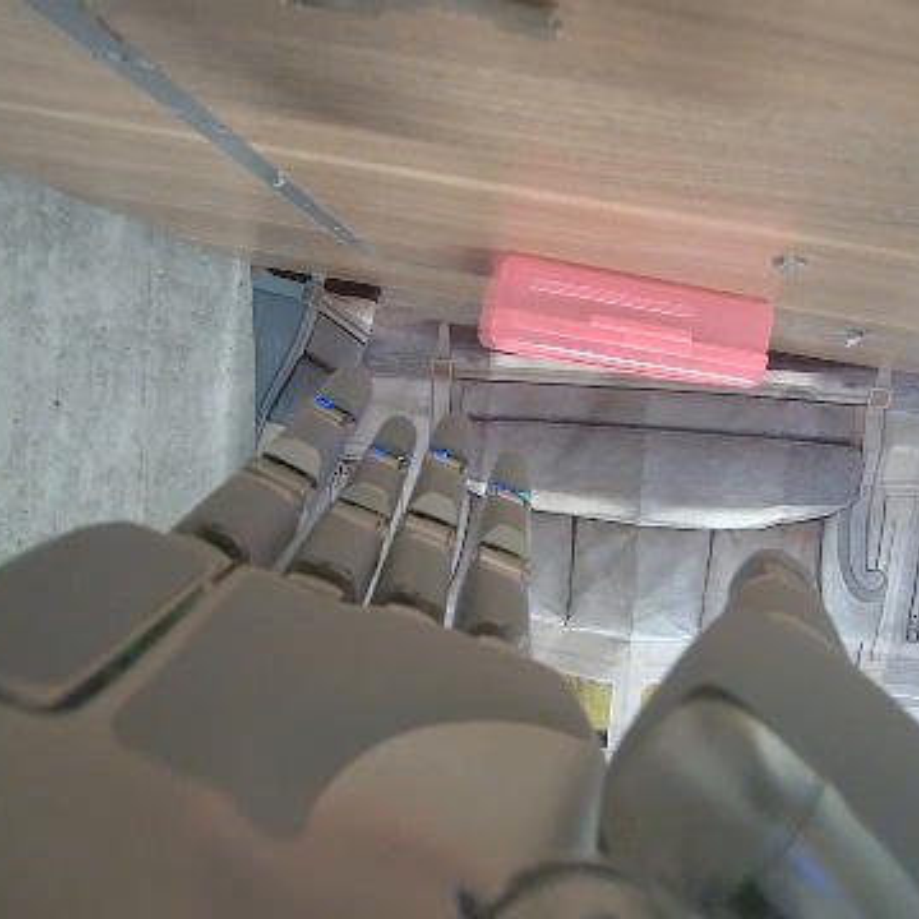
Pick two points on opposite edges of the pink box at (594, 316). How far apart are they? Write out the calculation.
True span ≈ 20.4 cm
Opposite edges: (487, 298), (766, 346)
Span in the image = √((766 − 487)² + (346 − 298)²) = 283 px
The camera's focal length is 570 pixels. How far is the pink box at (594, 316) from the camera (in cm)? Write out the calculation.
Distance from the camera = focal length × true span ÷ span in the image = 570 × 20.4 ÷ 283 = 41.1 cm
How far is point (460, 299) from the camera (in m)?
0.757
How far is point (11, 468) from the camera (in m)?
0.430
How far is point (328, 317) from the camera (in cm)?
75.8
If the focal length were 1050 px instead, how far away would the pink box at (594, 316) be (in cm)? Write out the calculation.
Distance from the camera = focal length × true span ÷ span in the image = 1050 × 20.4 ÷ 283 = 75.7 cm
